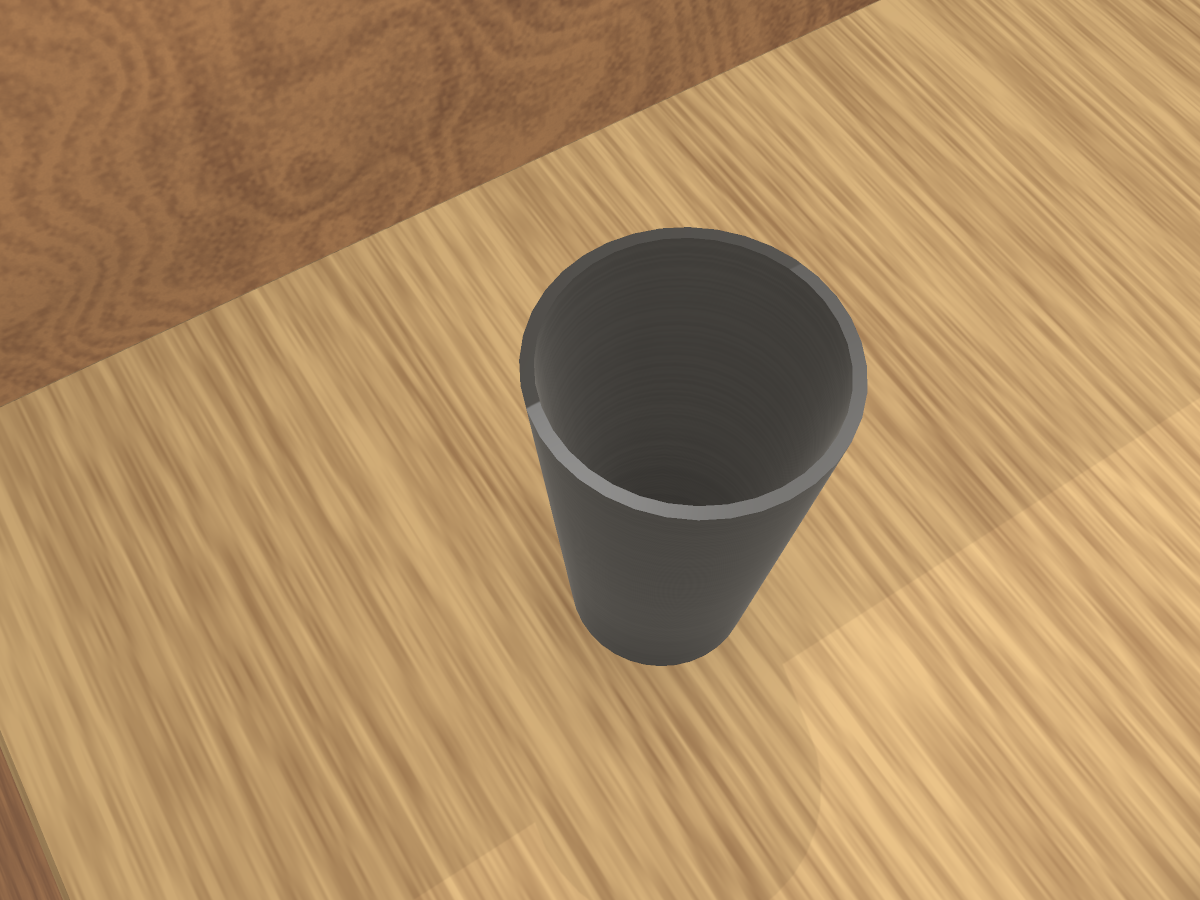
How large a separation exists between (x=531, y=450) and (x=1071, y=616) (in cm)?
16.3

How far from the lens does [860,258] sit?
1.337 feet

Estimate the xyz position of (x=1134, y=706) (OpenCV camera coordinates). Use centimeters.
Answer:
(14.6, 7.0, 33.4)

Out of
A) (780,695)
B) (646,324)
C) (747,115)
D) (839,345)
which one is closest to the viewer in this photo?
(839,345)

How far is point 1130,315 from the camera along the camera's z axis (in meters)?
0.398

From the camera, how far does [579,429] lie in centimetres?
30.3

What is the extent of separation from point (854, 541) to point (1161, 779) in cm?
10.1

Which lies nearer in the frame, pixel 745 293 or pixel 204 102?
pixel 745 293

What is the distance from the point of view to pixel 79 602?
13.49 inches

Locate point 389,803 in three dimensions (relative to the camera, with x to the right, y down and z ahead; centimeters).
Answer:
(-5.5, 9.2, 31.7)

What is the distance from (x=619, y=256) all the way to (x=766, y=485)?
80 millimetres

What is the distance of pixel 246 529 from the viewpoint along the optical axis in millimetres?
355

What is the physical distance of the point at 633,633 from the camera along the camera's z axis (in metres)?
0.312

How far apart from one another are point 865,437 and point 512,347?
0.371ft

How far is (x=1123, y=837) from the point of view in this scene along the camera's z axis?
1.040 feet

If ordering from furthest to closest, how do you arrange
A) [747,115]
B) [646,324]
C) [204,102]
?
[747,115] > [204,102] > [646,324]

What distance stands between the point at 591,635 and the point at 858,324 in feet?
0.448

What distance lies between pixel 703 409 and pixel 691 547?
0.075 m

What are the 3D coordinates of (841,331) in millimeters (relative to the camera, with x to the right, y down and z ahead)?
(50, -25, 255)

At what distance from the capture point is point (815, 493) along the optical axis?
249 mm

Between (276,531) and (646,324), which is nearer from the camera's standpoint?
(646,324)

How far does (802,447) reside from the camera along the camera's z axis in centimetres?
28.5
